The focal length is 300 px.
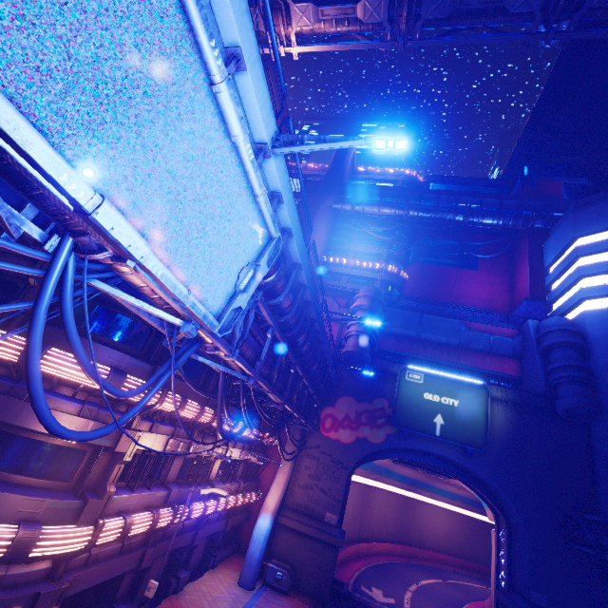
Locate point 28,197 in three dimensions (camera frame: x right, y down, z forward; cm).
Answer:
(-406, -157, 448)

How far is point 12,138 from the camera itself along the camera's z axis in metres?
2.84

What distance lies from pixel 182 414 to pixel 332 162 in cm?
4665

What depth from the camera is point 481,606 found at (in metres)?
33.0

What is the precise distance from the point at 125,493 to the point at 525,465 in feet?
91.1

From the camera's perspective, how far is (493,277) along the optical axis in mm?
43438

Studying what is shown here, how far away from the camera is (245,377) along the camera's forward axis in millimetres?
11406

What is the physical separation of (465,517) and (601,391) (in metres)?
41.6

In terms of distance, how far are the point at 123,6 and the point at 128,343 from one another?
11.0 m

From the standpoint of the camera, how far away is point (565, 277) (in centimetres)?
3203

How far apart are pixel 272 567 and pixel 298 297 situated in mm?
21003

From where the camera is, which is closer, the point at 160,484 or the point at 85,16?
the point at 85,16

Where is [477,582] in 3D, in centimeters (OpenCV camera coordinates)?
(2508, 4033, 4397)

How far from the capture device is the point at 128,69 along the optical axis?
364 centimetres

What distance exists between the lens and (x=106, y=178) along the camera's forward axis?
12.6 ft

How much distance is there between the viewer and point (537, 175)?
45500 millimetres

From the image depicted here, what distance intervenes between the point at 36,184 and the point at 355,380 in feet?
92.3

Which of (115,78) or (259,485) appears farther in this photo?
(259,485)

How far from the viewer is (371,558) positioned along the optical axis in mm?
37969

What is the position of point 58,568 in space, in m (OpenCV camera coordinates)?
(-7.90, 8.51, 9.77)

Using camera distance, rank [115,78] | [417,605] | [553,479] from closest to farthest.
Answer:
1. [115,78]
2. [553,479]
3. [417,605]

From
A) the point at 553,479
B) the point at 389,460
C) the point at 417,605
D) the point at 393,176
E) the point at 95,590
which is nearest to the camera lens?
the point at 95,590
